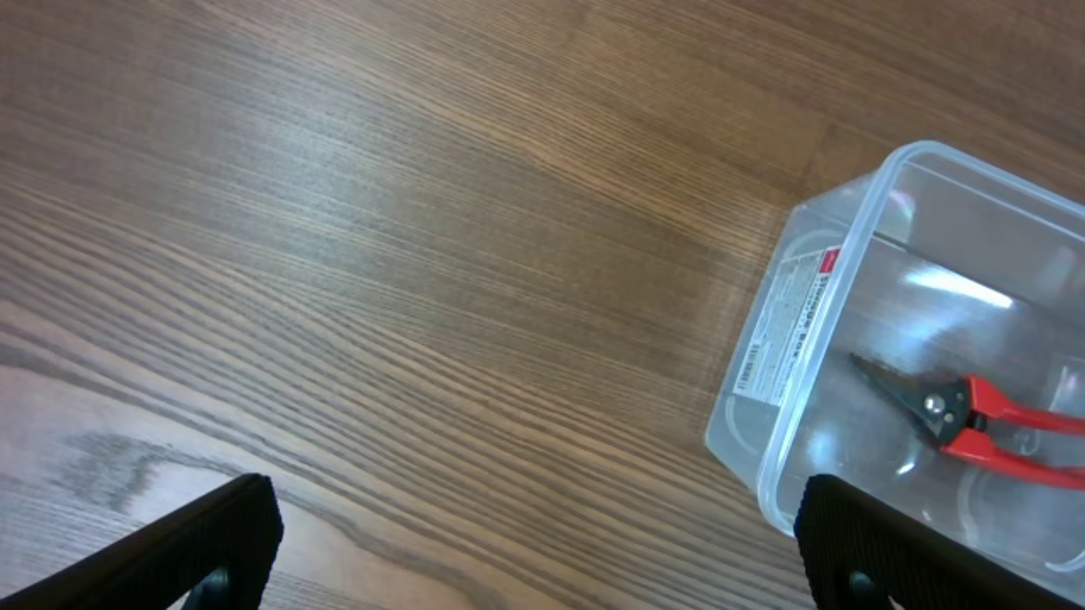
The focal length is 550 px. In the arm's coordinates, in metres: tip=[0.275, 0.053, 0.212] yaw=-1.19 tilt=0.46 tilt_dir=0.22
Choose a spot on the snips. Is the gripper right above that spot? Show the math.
Snips: pixel (987, 399)
Where the gripper would land: (509, 366)
Error right in the picture ≈ 0.283 m
Error up in the picture ≈ -0.019 m
Picture right, in the arm's axes = (cos(yaw), sin(yaw)) = (cos(-1.19), sin(-1.19)) = (0.372, -0.928)
Picture up, in the arm's axes = (-sin(yaw), cos(yaw)) = (0.928, 0.372)
Move = error right × picture right + error up × picture up = 0.283 × (0.372, -0.928) + (-0.019) × (0.928, 0.372) = (0.088, -0.270) m
Goal = tip + move = (0.275, 0.053) + (0.088, -0.270) = (0.363, -0.217) m
Length of the move = √(0.088² + (-0.270)²) = 0.284 m
Lined up (within 0.02 m)? 0.284 ≥ 0.02, so no
